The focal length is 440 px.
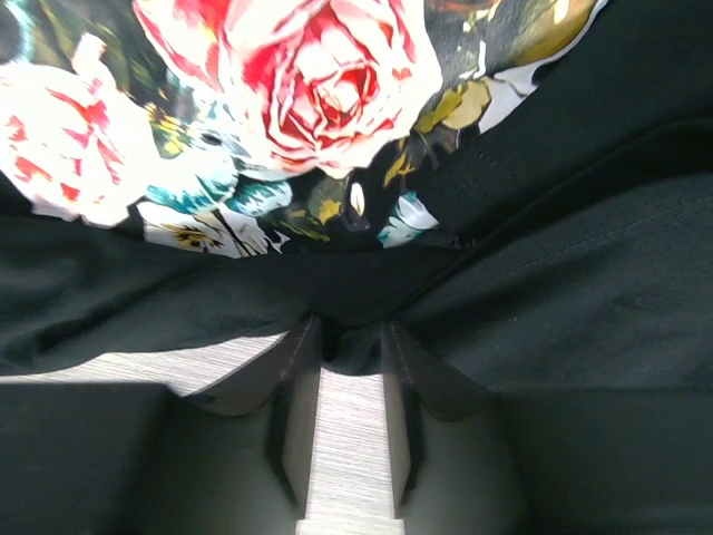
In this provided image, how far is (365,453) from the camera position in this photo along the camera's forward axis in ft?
0.772

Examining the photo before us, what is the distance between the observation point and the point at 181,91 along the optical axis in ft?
0.377

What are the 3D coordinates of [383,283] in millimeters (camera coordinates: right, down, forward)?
(8, 5, 136)

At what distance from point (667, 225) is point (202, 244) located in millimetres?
139

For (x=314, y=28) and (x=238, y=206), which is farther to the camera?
(x=238, y=206)

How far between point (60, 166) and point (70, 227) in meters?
0.020

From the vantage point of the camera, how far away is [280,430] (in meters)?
0.065

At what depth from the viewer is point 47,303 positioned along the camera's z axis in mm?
140

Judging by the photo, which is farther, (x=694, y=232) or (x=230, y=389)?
(x=694, y=232)

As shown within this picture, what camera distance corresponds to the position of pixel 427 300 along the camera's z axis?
13.4cm

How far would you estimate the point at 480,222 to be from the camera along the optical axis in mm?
123

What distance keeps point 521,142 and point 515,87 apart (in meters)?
0.015

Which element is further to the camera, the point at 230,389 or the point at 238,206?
the point at 238,206

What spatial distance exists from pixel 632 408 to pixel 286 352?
0.259ft

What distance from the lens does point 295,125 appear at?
121mm

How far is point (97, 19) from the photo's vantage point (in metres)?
0.105

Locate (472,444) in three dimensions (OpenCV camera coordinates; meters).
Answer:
(0.011, 0.017, 0.041)

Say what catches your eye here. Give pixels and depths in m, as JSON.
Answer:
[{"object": "roses", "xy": [323, 78], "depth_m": 0.113}]
